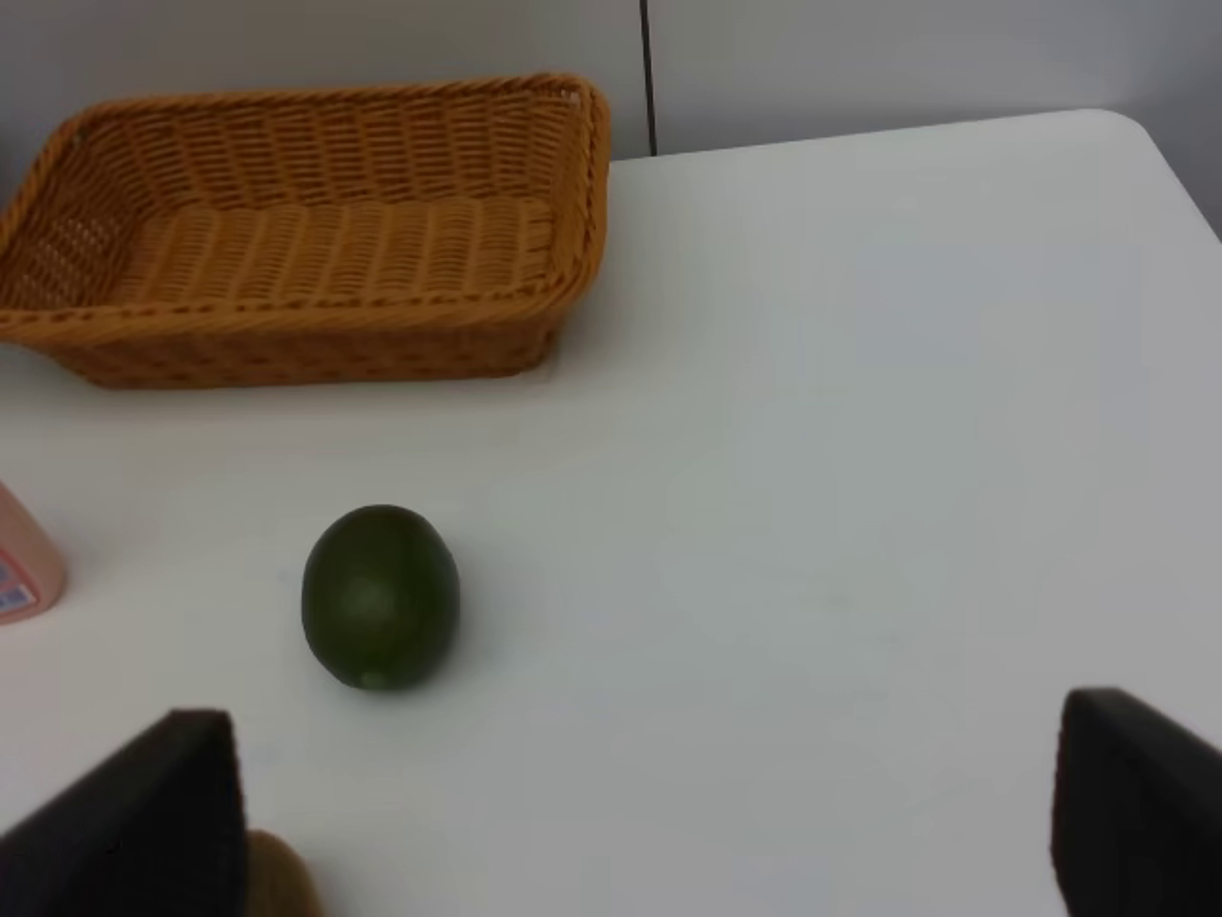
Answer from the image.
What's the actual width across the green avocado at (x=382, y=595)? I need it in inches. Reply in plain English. The estimated width of the green avocado at (x=382, y=595) is 2.2 in.
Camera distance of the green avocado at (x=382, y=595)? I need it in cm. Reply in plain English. From where the picture was taken, the green avocado at (x=382, y=595) is about 40.9 cm away.
